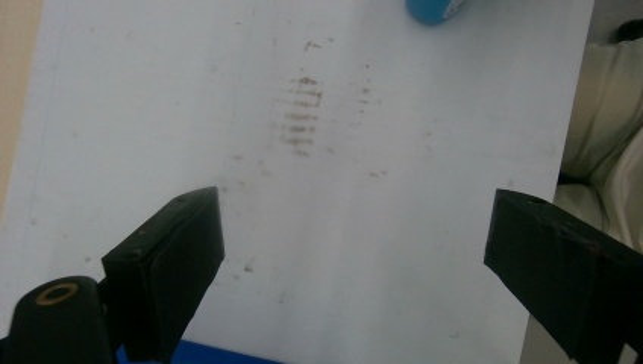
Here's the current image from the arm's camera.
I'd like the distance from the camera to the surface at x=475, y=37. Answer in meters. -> Estimated at 0.299 meters.
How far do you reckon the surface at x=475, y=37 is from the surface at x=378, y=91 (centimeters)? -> Approximately 10.1 centimeters.
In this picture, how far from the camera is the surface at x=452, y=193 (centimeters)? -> 30.0 centimeters, roughly.
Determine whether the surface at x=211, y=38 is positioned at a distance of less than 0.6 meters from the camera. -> Yes.
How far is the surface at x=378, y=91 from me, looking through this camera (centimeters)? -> The depth is 30.2 centimeters.
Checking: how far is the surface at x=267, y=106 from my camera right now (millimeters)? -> The depth is 307 millimeters.
